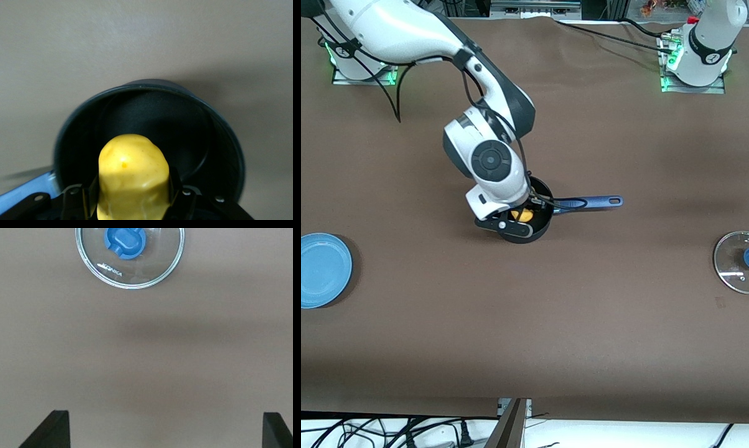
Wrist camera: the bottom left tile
Q: How far must the jaws travel forward to reach the level of the blue knob located at (125,239)?
A) 0.153 m B) 1.449 m C) 0.323 m D) 0.685 m
A: C) 0.323 m
Q: Is the tool tip left of the blue knob located at (125,239)?
A) No B) Yes
A: A) No
Q: Hand frame: the blue knob located at (125,239)'s up/down offset from the tool axis?
A) up: 0.114 m B) down: 0.114 m
A: A) up: 0.114 m
